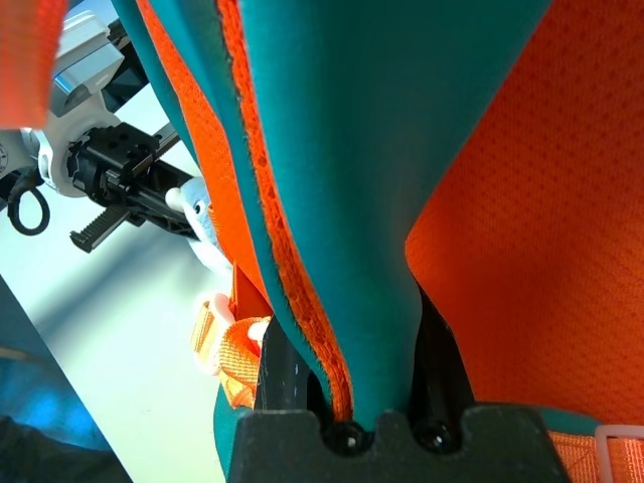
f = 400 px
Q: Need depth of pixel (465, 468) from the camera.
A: about 0.059 metres
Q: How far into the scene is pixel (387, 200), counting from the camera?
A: about 0.064 metres
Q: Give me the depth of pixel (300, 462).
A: about 0.060 metres
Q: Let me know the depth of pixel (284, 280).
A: about 0.067 metres
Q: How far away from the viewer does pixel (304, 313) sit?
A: about 0.069 metres
